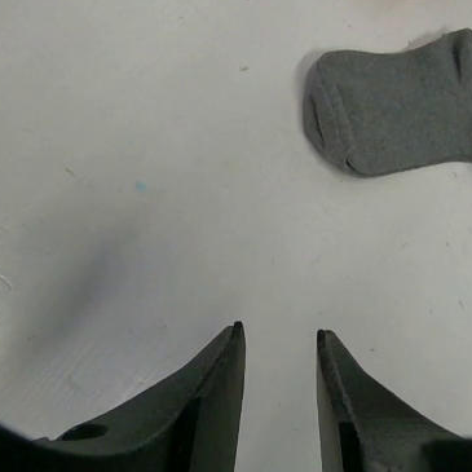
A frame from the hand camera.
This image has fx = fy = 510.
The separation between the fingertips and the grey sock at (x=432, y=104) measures 29.8 centimeters.
